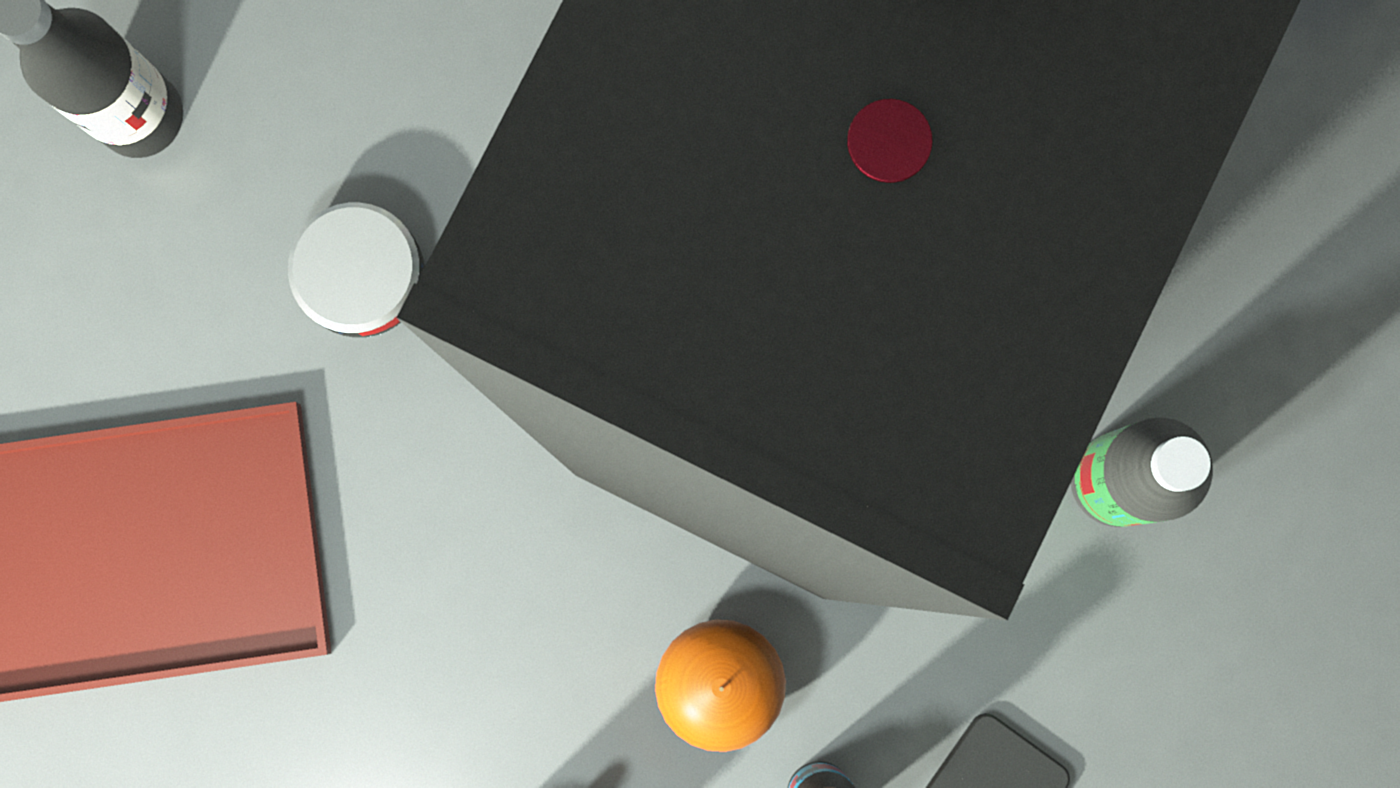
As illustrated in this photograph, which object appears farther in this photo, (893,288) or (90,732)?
(90,732)

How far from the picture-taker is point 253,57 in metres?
1.262

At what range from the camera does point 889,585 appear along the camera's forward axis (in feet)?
2.031

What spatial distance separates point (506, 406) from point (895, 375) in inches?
9.55

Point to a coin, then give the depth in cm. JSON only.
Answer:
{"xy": [889, 140], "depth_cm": 50.5}

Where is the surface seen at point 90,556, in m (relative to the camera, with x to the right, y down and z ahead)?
(-0.397, 0.106, 1.225)

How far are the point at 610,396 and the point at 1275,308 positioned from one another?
85.0 cm

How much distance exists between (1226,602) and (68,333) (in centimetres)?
78.0

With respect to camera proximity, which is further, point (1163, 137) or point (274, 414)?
point (274, 414)

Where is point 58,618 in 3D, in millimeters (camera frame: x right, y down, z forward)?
(-416, 146, 1221)

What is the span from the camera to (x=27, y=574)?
122.4cm

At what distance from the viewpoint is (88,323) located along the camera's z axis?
4.081ft

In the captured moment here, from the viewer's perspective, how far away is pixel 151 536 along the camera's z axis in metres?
1.227

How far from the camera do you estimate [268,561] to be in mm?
1225

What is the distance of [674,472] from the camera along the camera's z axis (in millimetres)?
583

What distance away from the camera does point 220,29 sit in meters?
1.264

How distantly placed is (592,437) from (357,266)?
0.629m

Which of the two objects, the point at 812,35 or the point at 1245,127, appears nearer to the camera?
the point at 812,35
